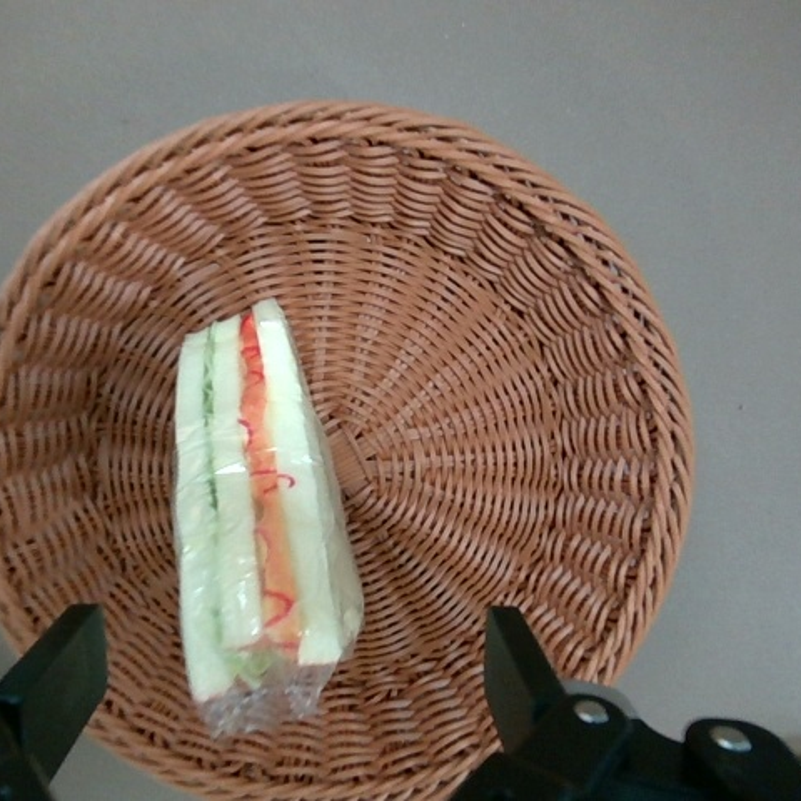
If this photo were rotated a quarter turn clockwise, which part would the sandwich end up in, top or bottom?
top
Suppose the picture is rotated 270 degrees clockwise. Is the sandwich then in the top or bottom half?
bottom
